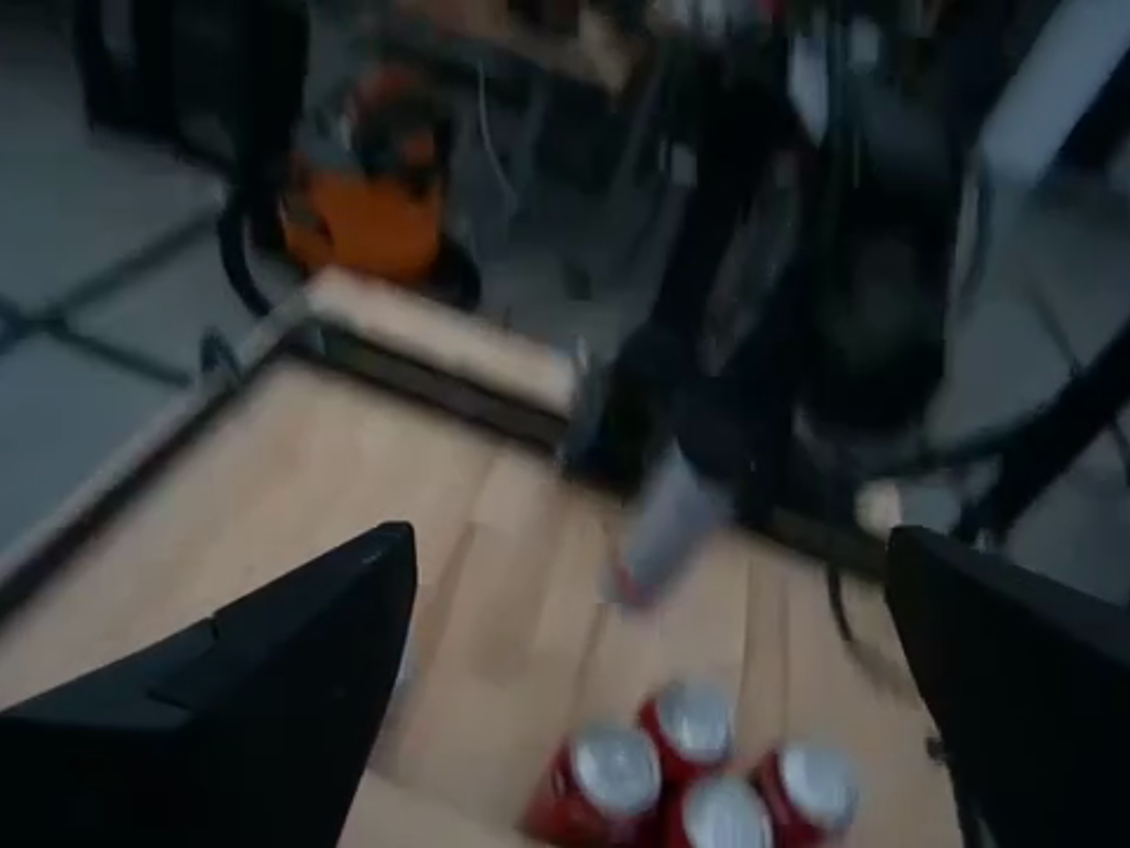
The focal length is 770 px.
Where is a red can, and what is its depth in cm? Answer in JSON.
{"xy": [592, 809], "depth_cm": 41.4}
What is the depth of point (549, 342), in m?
2.502
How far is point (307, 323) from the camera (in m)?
0.830
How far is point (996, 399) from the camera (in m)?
3.158
